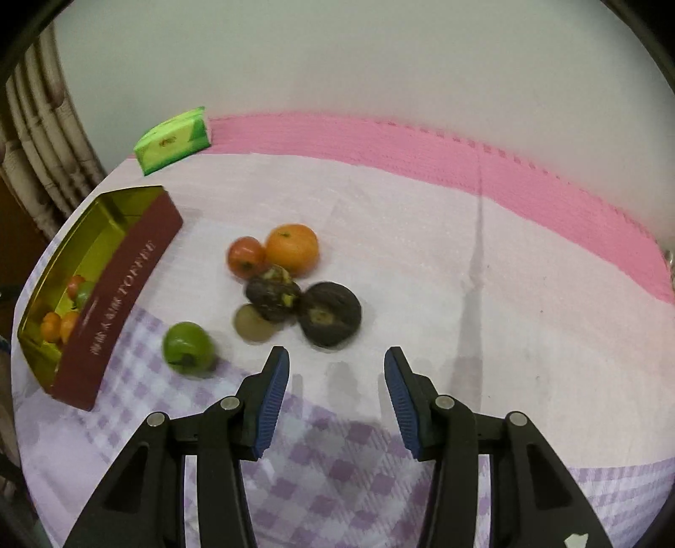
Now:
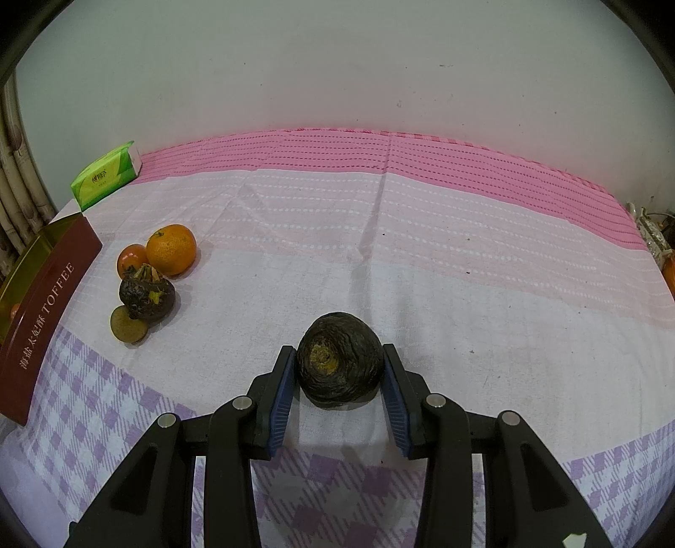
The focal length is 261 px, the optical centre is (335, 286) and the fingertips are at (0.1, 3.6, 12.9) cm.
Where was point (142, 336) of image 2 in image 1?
[268, 336]
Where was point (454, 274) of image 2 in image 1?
[532, 312]
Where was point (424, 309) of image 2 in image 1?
[511, 342]
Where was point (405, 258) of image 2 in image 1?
[502, 292]
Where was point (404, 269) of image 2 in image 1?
[501, 302]
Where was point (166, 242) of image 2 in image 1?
[293, 244]
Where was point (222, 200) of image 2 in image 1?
[329, 195]
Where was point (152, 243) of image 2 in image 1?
[275, 241]
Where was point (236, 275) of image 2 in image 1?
[361, 284]
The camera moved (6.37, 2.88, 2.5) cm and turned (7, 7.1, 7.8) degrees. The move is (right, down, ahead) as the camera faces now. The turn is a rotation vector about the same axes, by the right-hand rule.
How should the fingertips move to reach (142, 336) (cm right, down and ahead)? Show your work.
Match in image 1: (268, 336)
Lens distortion: too large to triangulate
Depth ≈ 13.2 cm
Right of the camera ≈ -12.4 cm
Down from the camera ≈ 3.3 cm
From the fingertips = (right, down, depth) - fingertips = (-12.4, 3.3, 13.2) - (0.1, 3.6, 12.9) = (-12.5, -0.3, 0.3) cm
Between the fingers? no
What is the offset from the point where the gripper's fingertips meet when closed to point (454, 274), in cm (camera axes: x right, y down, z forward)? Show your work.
Match in image 1: (532, 312)
Lens distortion: large, but it has little effect on this depth
Corrected for the turn = (532, 312) rotated by (-7, -7.1, -7.8) degrees = (491, 318)
Parallax in y = 318 - 274 = 44 px
Pixels from centre = 318 - 286 = 32 px
Depth = (focal length × move down - pixels from centre × move ahead) / parallax = (261 × 2.88 - 32 × 2.5) / 44 = (751.68 - 80) / 44 = 671.68 / 44 = 15.3 cm
Right of the camera ≈ 7.5 cm
Down from the camera ≈ -0.7 cm
From the fingertips = (right, down, depth) - fingertips = (7.5, -0.7, 15.3) - (0.1, 3.6, 12.9) = (7.4, -4.3, 2.4) cm
Between the fingers? no
